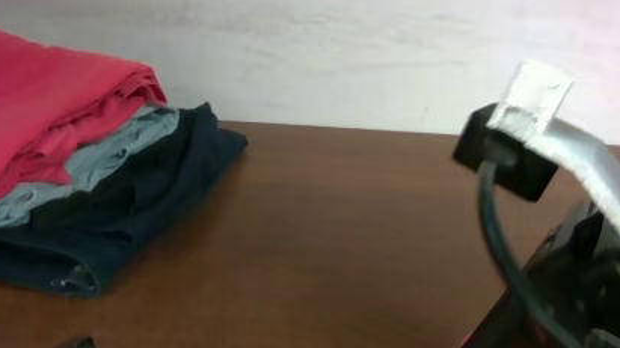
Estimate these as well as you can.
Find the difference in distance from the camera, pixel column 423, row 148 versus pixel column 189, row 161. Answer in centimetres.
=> 14.4
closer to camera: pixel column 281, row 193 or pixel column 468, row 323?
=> pixel column 468, row 323
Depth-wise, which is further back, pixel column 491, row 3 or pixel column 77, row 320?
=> pixel column 491, row 3
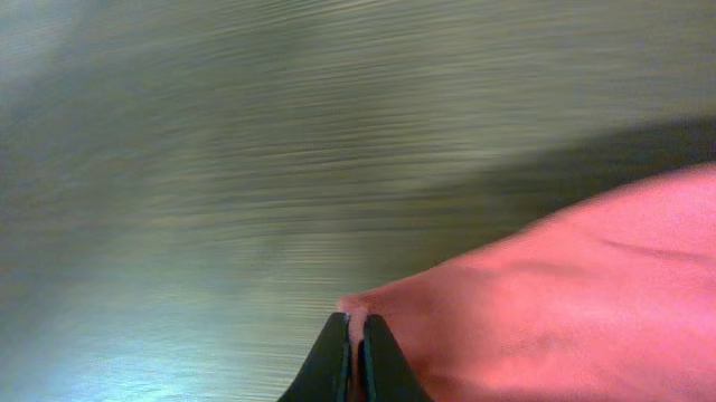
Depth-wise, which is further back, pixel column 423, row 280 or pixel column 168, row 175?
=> pixel column 168, row 175
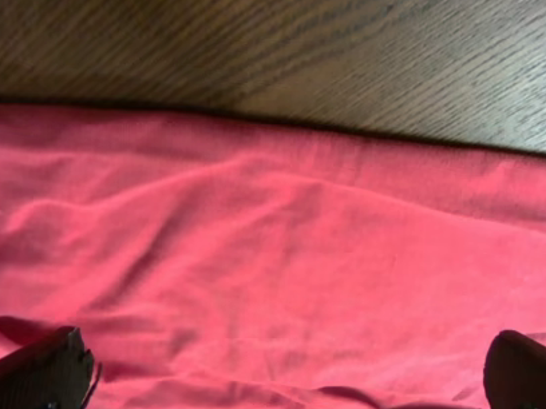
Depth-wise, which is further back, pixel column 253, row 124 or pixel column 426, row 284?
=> pixel column 426, row 284
